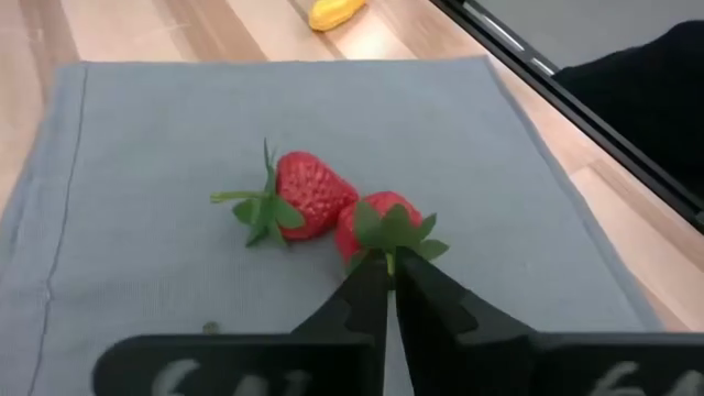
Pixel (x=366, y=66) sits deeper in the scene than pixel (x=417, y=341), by 13 cm.
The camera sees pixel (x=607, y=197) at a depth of 18 cm.
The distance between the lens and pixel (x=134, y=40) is 20 cm.
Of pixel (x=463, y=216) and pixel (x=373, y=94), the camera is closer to pixel (x=463, y=216).
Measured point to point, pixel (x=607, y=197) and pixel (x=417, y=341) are 15 cm apart.
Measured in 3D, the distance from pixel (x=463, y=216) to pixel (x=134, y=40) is 20 cm.
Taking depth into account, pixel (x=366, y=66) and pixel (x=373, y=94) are 2 cm apart.
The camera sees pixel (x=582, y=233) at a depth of 16 cm.
